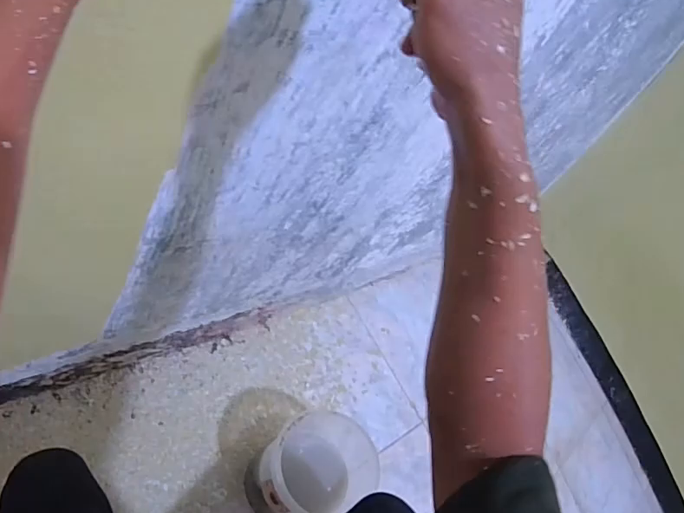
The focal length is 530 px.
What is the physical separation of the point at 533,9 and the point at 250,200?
46.5 centimetres

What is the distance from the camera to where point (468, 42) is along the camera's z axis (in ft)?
0.823

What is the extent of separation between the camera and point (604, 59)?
0.963m

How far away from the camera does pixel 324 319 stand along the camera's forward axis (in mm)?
1259

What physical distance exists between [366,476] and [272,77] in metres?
0.757

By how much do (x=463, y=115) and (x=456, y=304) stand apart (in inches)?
4.47

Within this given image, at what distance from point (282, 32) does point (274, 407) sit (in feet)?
2.704

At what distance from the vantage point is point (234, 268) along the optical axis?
2.696 feet

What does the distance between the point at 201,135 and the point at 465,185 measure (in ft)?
0.969

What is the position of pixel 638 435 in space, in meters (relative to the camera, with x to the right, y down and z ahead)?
(1.107, 0.624, 1.630)

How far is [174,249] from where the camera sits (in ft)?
2.143

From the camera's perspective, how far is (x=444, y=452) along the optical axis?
1.140 feet

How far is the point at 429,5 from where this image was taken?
25.0cm

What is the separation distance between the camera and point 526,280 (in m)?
0.299

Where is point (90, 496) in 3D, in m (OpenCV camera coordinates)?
(-0.318, 0.325, 0.597)

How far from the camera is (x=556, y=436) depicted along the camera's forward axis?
1.445 m

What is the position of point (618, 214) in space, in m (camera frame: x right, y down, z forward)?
(0.942, -0.133, 1.615)

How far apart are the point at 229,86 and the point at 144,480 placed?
0.730m
